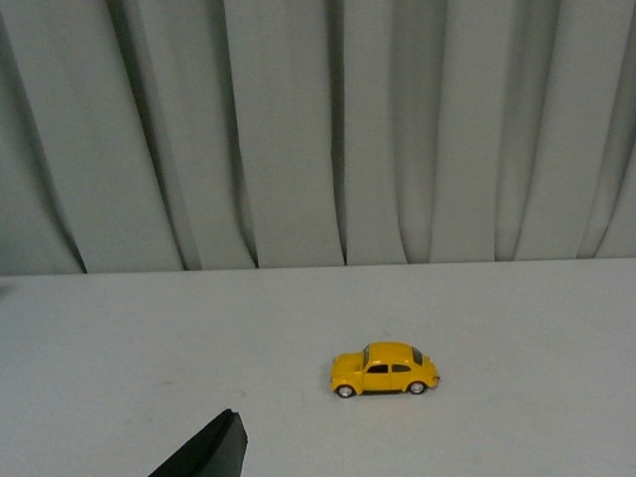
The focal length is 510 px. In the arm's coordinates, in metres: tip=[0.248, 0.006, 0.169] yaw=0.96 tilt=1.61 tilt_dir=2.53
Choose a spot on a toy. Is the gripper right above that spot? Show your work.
Toy: pixel (385, 368)
Where the gripper would land: below the picture
Offset right in the picture ~ -0.012 m
Offset up in the picture ~ 0.308 m
Picture right, in the arm's axes = (cos(yaw), sin(yaw)) = (cos(0.96), sin(0.96)) = (0.574, 0.819)
Picture up, in the arm's axes = (-sin(yaw), cos(yaw)) = (-0.819, 0.574)
Move = offset right * picture right + offset up * picture up = -0.012 * (0.574, 0.819) + 0.308 * (-0.819, 0.574) = (-0.259, 0.167) m
New position = tip + move = (0.248, 0.006) + (-0.259, 0.167) = (-0.011, 0.173) m
Distance to move = sqrt((-0.259)**2 + 0.167**2) = 0.308 m
Lined up (within 0.02 m)? 0.308 >= 0.02, so no
